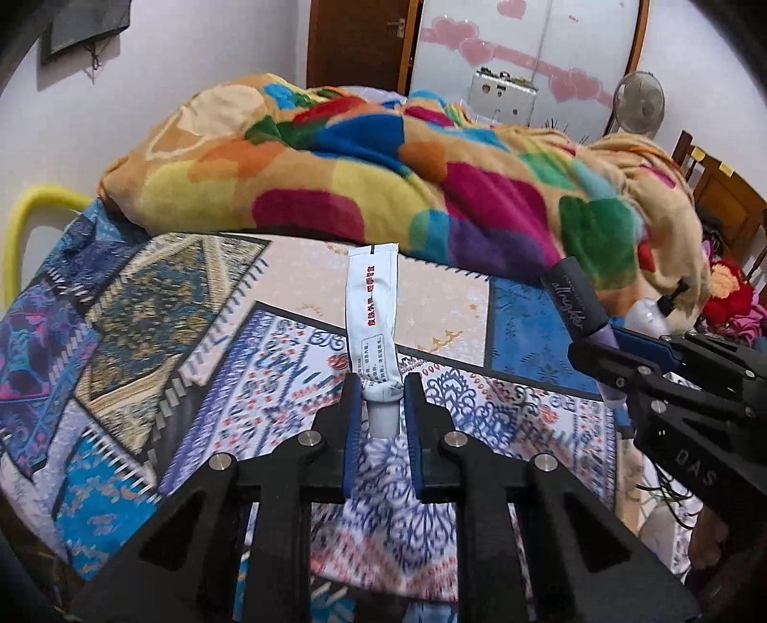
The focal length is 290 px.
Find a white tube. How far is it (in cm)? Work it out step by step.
Pixel: (371, 280)
Opposite edges: (347, 342), (393, 340)
Span in pixels = √((393 − 347)² + (342 − 340)²) = 46 px
Real span ≈ 2.2 cm
Depth = focal length × real span / span in pixels = 290 × 2.2 / 46 = 13.9 cm
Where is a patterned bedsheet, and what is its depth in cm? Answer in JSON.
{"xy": [147, 358], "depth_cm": 18.6}
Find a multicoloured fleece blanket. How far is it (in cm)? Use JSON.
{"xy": [259, 152], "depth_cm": 32.7}
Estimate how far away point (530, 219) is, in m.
0.311
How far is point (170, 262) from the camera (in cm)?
25.7
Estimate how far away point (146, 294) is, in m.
0.229
